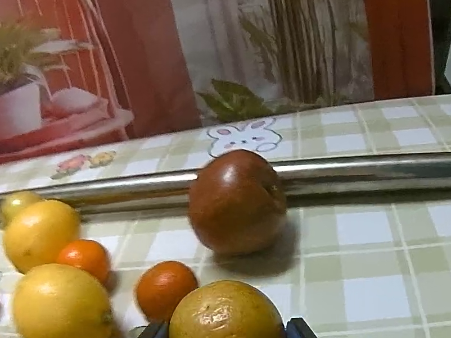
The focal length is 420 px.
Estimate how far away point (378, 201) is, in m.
0.28
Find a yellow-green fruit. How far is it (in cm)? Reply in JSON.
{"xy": [226, 330], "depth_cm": 12.9}
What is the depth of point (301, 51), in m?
0.58
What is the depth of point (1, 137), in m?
0.69
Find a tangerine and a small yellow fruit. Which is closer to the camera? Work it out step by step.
Tangerine: at (163, 284), depth ≈ 22.4 cm
Small yellow fruit: at (42, 229), depth ≈ 27.1 cm
Comparison: 22.4 < 27.1
Closer to the camera: tangerine
